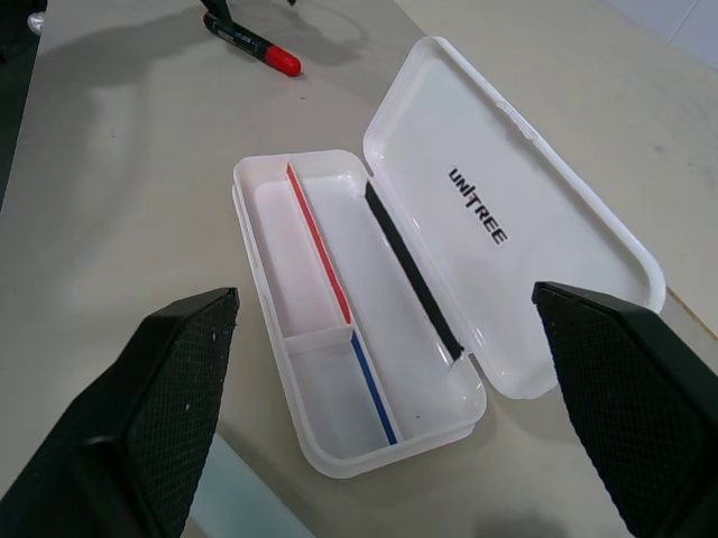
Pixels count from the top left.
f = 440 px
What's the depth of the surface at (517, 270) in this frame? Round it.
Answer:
Approximately 21 cm.
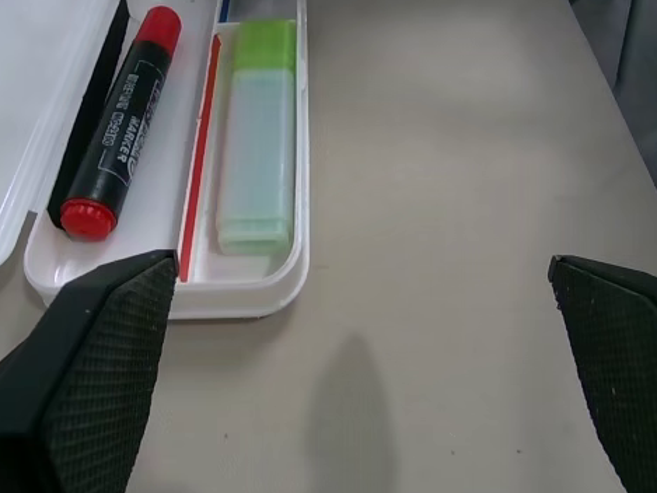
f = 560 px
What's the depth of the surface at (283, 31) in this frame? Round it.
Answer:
Approximately 23 cm.
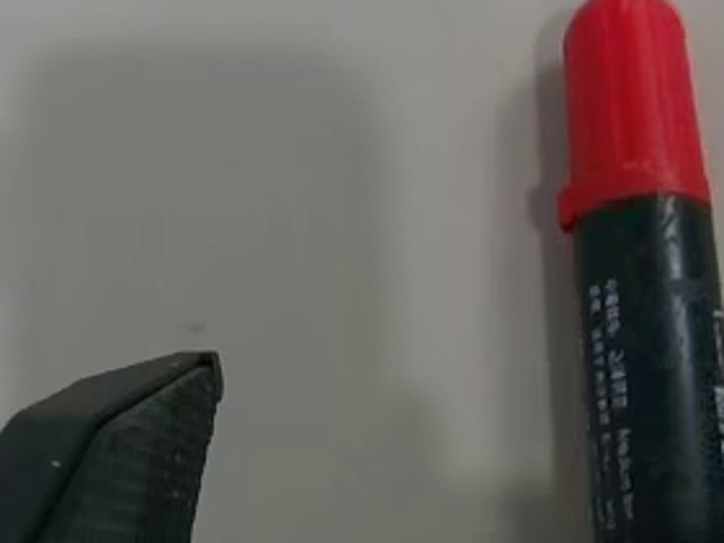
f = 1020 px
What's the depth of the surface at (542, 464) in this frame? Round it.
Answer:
Approximately 13 cm.
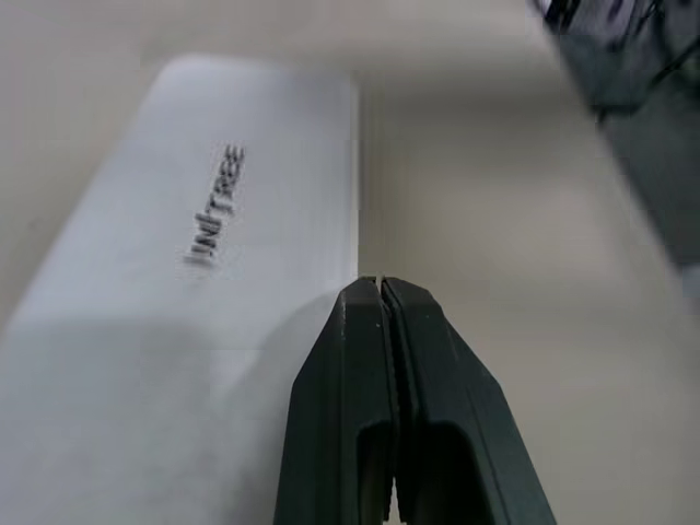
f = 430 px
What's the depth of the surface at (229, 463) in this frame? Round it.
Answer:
Approximately 8 cm.
